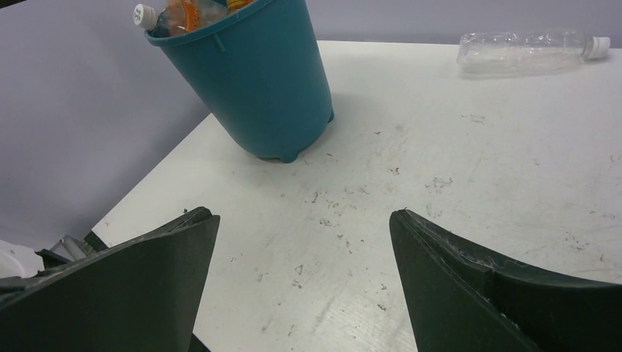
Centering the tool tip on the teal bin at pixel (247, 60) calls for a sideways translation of 0.08 m to the left.
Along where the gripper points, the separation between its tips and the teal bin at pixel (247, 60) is 0.31 m.
